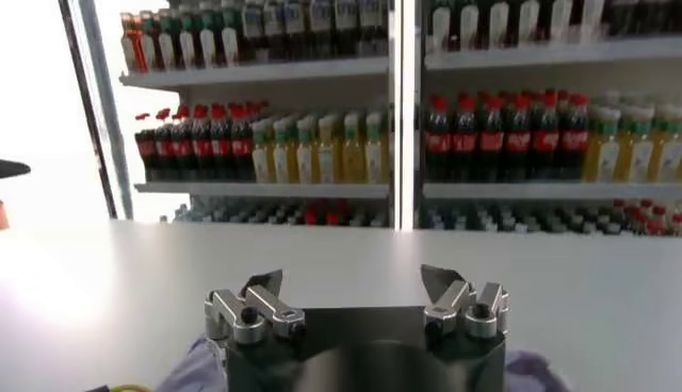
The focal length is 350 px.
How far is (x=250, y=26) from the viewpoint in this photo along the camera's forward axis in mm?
820

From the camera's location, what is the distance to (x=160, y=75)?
34.82 inches

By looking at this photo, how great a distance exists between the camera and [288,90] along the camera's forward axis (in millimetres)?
1019

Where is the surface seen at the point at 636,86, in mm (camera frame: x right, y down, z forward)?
(719, -279, 863)

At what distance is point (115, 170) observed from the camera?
1.16 m

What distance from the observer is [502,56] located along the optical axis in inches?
27.67

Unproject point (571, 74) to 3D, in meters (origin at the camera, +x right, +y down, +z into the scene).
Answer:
(0.567, -0.315, 0.875)

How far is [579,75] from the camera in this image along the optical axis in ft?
2.85

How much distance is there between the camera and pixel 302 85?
1.01 m

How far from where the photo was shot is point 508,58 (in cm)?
70.1

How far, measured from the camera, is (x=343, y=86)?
98.5cm

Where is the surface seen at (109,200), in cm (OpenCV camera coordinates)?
(-78.6, 0.2, 116.9)
